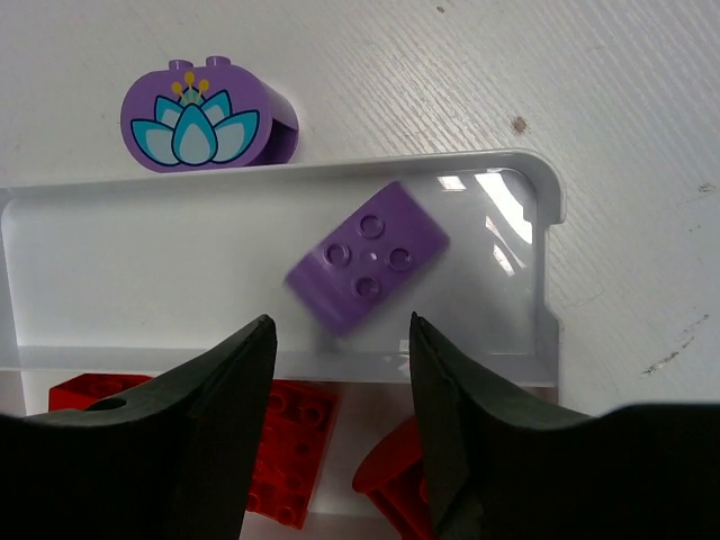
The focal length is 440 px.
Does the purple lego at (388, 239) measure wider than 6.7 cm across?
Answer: No.
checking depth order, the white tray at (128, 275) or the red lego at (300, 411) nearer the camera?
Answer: The red lego.
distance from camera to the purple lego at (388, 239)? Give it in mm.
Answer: Approx. 167 mm.
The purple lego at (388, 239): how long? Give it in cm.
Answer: Approx. 5.9 cm.
